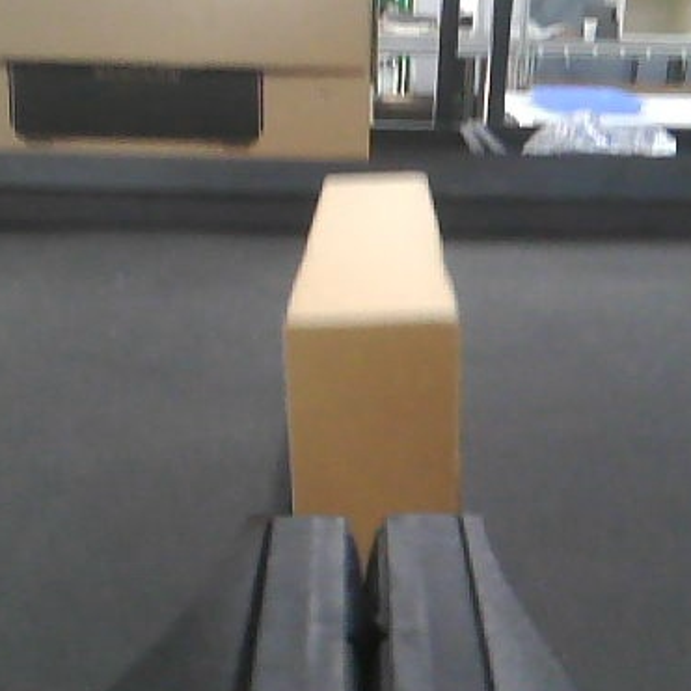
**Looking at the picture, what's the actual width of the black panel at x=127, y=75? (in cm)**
about 7.5 centimetres

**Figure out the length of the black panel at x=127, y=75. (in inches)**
about 9.9 inches

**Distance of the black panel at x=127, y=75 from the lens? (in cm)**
about 92.1 centimetres

